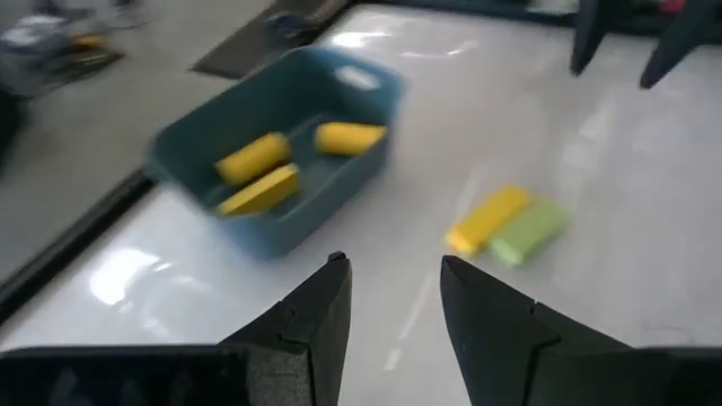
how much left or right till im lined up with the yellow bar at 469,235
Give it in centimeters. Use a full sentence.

Measured sideways from the fingers, the position of the yellow bar at 469,235 is 7.5 cm right.

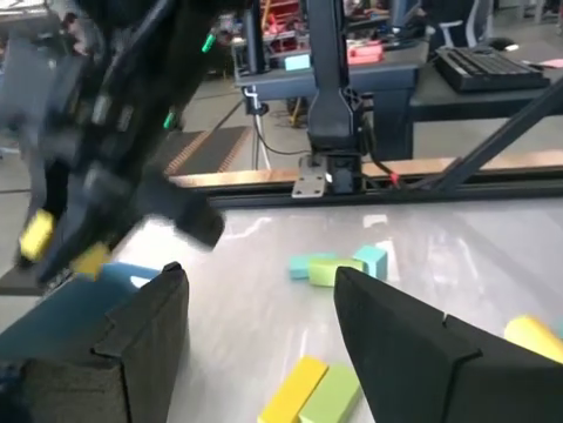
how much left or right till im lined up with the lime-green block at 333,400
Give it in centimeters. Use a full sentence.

Measured sideways from the fingers, the position of the lime-green block at 333,400 is 7.5 cm right.

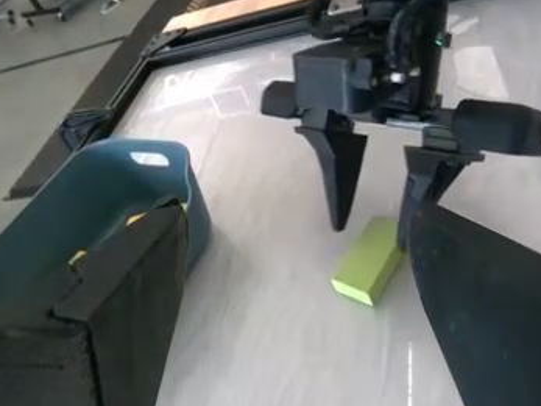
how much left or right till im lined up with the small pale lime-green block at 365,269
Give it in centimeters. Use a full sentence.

Measured sideways from the fingers, the position of the small pale lime-green block at 365,269 is 6.5 cm right.

